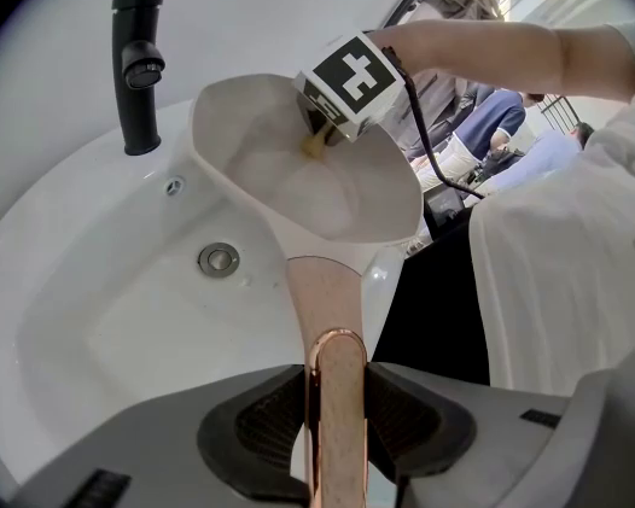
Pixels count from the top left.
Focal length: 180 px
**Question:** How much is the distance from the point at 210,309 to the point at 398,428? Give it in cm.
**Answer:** 25.1cm

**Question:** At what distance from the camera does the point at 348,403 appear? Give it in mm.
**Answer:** 70mm

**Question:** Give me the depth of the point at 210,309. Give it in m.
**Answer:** 0.225m

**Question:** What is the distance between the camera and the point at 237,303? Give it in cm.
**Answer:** 24.1cm

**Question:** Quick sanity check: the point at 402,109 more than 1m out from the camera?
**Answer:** no

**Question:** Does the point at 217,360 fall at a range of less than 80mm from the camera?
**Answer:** no

